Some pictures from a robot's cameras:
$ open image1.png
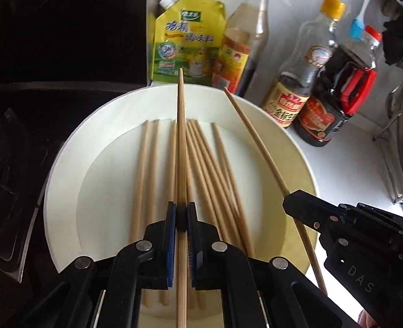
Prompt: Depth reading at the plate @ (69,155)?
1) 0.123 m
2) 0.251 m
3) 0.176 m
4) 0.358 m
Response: 3)

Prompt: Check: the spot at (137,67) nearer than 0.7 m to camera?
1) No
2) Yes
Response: 2)

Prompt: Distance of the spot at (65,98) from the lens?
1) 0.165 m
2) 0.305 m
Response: 2)

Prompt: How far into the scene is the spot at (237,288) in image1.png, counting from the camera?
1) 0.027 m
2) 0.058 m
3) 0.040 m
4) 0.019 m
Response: 2)

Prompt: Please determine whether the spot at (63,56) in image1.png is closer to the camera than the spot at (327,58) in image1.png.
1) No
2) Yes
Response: 1)

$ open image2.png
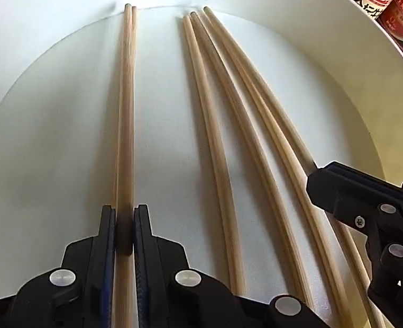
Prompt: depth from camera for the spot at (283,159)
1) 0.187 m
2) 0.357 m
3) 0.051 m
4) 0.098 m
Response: 1)

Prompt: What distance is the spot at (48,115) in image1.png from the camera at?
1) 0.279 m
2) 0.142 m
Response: 1)

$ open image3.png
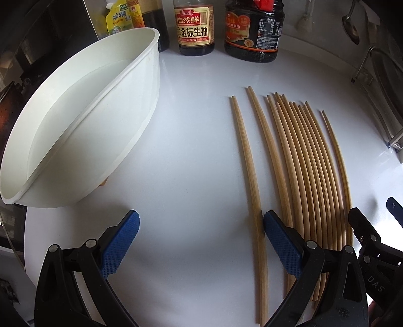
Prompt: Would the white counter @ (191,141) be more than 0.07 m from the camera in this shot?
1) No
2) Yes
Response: 2)

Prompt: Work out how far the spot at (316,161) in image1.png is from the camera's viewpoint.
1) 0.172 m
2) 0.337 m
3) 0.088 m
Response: 2)

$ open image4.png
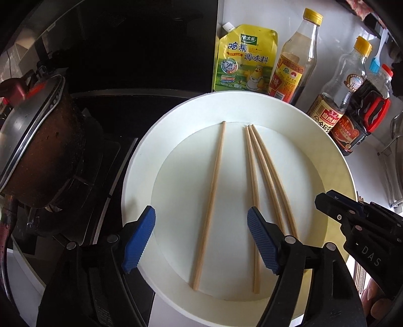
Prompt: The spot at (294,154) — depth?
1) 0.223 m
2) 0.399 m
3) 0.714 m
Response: 1)

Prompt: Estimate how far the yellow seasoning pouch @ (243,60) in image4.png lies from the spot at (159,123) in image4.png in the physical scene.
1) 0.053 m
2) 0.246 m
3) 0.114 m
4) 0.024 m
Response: 2)

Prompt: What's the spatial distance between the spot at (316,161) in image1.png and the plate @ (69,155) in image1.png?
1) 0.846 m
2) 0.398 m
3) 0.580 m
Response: 2)

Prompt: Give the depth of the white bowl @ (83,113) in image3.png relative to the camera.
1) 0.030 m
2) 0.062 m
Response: 2)

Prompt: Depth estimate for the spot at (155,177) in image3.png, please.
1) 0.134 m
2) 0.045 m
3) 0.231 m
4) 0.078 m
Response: 1)

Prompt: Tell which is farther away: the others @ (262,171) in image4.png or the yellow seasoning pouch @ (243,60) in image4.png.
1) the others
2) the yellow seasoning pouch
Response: 2)

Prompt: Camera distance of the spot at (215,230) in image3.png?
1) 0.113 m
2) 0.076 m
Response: 1)

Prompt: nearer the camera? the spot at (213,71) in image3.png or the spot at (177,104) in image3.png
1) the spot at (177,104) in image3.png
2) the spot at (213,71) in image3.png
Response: 1)

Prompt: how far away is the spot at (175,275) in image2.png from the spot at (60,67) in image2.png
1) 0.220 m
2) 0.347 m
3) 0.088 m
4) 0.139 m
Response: 4)

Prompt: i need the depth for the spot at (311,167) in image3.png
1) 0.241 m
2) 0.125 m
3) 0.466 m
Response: 2)

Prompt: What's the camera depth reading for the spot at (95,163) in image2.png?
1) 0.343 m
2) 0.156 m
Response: 2)

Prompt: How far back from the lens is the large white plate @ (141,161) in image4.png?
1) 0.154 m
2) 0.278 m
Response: 1)

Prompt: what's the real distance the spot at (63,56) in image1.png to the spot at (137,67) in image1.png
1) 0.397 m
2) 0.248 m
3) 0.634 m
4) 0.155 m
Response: 4)

